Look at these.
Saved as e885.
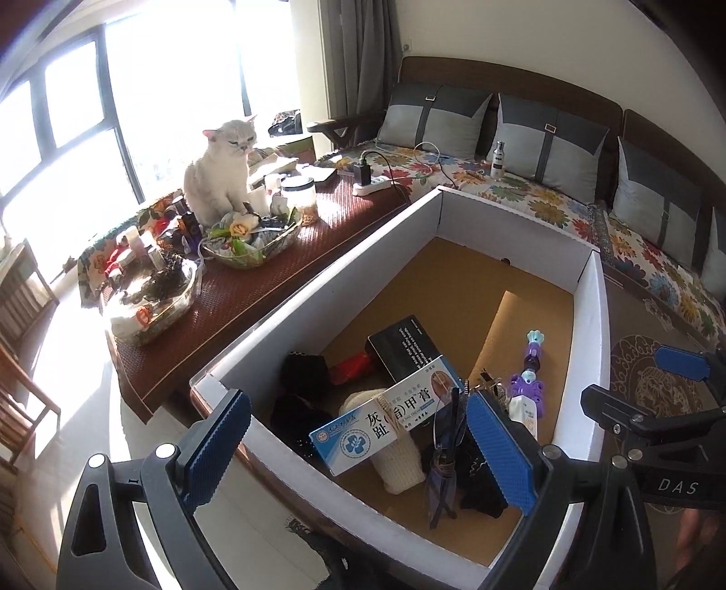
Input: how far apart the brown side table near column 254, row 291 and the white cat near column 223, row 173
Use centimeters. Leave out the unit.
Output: 31.7
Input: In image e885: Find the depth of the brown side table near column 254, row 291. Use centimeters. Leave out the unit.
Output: 54.0
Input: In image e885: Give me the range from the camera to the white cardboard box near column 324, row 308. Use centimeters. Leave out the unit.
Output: 29.9
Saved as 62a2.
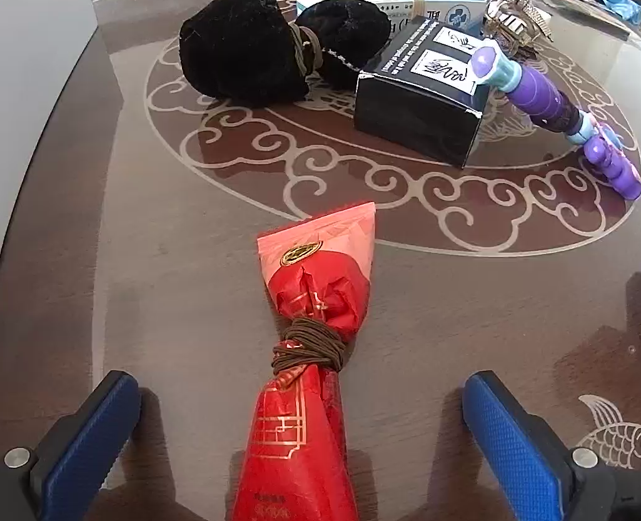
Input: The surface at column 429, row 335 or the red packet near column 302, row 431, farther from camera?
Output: surface at column 429, row 335
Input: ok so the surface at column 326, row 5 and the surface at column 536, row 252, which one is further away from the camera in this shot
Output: surface at column 326, row 5
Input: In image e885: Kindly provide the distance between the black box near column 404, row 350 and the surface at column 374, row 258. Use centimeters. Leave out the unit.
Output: 13.1
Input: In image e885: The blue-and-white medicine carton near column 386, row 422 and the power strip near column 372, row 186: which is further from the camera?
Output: power strip
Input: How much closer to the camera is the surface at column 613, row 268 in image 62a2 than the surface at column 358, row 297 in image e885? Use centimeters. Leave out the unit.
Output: 21.4
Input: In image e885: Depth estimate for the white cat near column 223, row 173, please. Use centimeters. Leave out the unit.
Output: 55.9
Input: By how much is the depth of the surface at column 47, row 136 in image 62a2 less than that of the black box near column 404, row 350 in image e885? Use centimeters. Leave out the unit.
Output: 9.3
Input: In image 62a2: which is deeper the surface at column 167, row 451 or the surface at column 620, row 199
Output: surface at column 620, row 199
